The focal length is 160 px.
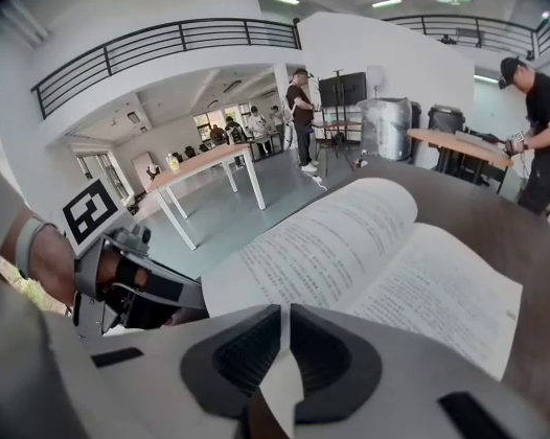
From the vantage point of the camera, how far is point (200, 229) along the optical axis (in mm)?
1909

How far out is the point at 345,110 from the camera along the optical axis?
295.9cm

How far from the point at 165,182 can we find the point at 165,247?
39.67 inches

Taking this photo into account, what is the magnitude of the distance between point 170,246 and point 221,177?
2.260 metres

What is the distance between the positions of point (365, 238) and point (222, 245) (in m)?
1.564

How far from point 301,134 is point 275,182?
875mm

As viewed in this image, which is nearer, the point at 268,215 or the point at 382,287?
the point at 382,287

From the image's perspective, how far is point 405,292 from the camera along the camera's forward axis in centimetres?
10.7

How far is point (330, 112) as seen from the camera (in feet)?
10.914

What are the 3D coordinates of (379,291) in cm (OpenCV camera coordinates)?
(9.5, 6.5, 11.9)

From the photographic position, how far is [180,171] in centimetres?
131.5

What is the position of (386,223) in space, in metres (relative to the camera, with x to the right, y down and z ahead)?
(0.124, 0.003, 0.153)

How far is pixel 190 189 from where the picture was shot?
3.476m

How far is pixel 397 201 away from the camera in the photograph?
168 mm

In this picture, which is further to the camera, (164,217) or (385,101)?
(164,217)

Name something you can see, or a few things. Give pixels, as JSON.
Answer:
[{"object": "printed pages", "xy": [363, 245]}]

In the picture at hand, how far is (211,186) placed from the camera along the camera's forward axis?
3.200 m

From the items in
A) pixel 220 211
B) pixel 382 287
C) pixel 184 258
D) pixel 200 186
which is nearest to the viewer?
pixel 382 287
